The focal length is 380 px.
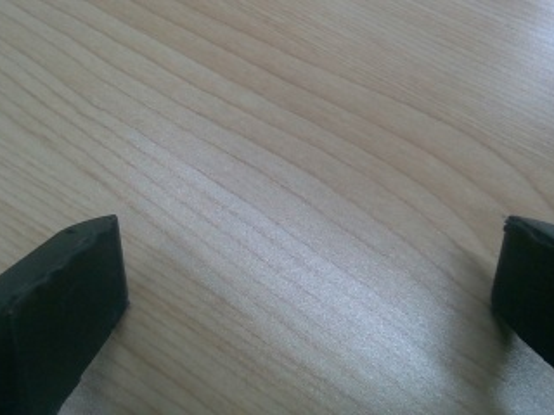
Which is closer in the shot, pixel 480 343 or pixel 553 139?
pixel 480 343

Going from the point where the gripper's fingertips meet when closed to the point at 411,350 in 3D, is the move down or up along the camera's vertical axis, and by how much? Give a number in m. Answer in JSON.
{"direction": "down", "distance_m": 0.029}

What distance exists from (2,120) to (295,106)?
9.6 cm

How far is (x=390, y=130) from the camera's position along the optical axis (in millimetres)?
121

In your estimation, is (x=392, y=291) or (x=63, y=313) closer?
(x=63, y=313)

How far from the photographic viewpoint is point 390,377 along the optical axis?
90mm

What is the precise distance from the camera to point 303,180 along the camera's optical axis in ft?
0.37

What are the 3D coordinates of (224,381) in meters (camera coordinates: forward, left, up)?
(0.090, 0.013, -0.042)

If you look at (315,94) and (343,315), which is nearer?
(343,315)

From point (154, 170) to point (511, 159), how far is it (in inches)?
4.33

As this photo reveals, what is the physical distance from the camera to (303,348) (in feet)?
0.30

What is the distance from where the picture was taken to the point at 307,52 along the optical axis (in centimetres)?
13.6

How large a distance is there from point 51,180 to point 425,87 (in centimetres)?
12.5

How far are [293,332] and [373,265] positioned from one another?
28mm

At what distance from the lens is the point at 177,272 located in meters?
0.10

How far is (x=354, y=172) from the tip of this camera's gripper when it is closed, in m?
0.02

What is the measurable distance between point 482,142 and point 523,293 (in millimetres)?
59

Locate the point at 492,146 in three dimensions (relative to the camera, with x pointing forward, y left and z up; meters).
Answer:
(0.119, -0.068, 0.019)

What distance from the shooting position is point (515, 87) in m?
0.13

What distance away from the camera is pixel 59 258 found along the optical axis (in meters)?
0.06

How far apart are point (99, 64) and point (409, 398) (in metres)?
0.14

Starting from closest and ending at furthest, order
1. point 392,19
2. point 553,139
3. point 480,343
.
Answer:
point 480,343 < point 553,139 < point 392,19

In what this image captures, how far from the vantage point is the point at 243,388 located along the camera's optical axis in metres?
0.09

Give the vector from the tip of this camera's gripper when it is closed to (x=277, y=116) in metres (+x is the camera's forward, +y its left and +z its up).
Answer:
(0.010, 0.008, 0.036)

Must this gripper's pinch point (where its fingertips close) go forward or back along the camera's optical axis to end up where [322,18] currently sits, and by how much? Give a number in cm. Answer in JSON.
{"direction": "forward", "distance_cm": 3.2}

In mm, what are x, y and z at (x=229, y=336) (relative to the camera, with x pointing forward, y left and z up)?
(94, 12, -32)

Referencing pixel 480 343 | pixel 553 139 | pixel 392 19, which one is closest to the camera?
pixel 480 343
